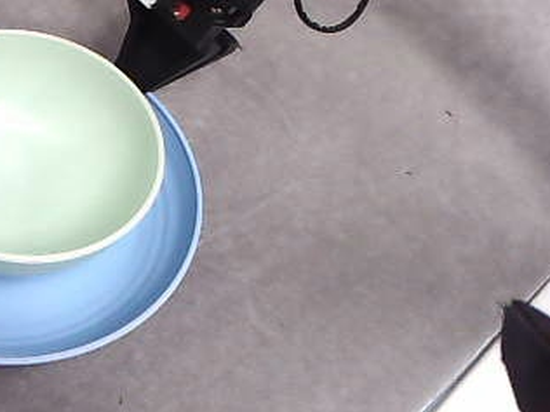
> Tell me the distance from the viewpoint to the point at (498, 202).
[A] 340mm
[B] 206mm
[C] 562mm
C
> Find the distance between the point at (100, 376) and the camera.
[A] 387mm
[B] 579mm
A
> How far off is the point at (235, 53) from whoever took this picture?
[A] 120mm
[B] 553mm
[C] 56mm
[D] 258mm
B
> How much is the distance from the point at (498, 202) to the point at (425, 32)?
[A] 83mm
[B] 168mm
B
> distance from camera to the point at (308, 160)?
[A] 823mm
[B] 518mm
B
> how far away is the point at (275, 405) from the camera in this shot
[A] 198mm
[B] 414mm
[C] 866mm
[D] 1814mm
B
